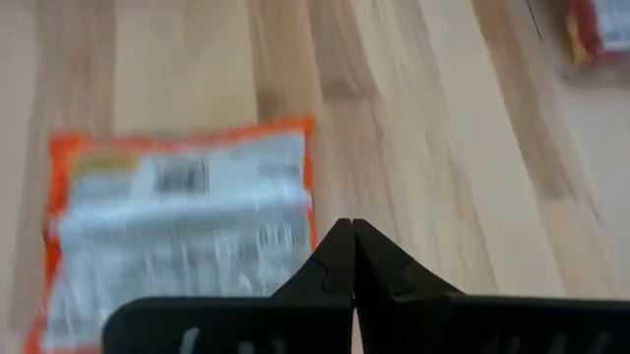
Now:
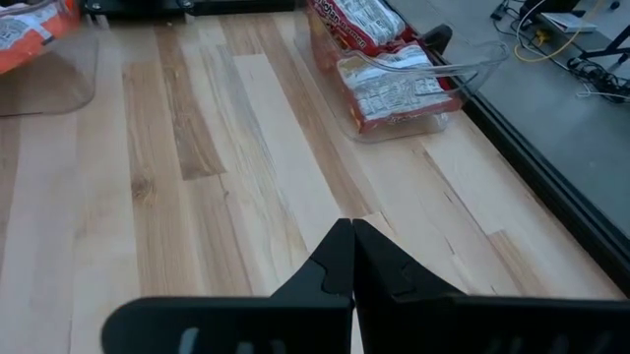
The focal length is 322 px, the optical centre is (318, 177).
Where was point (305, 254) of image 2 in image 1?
[481, 240]
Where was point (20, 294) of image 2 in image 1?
[136, 228]
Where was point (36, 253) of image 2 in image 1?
[150, 176]
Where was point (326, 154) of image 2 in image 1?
[518, 93]
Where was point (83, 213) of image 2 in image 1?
[199, 131]
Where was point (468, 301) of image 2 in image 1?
on the gripper
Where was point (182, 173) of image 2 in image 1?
[322, 92]
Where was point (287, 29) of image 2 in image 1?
out of view
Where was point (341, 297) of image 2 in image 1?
on the gripper
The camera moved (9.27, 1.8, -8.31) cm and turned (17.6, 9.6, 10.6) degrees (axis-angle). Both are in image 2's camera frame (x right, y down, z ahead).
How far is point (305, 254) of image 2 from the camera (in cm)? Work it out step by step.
In image 1: (481, 240)
Lens distortion: small
With the camera's turn undone = (481, 240) rotated by (-17.6, -9.6, -10.6) degrees = (448, 315)
Shift in x = 448 − 305 = 143 px
Pixels from centre = 448 − 318 = 130 px
Depth = (focal length × move right − pixels from centre × move ahead) / shift = (322 × 9.27 − 130 × (-8.31)) / 143 = (2984.94 − (-1080.3)) / 143 = 4065.24 / 143 = 28.4 cm
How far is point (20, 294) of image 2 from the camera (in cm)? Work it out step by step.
In image 1: (136, 228)
Lens distortion: small
With the camera's turn undone = (136, 228) rotated by (-17.6, -9.6, -10.6) degrees = (52, 402)
Shift in y = 402 − 294 = 108 px
Pixels from centre = 402 − 177 = 225 px
Depth = (focal length × move down − pixels from centre × move ahead) / shift = (322 × 1.8 − 225 × (-8.31)) / 108 = (579.6 − (-1869.75)) / 108 = 2449.35 / 108 = 22.7 cm
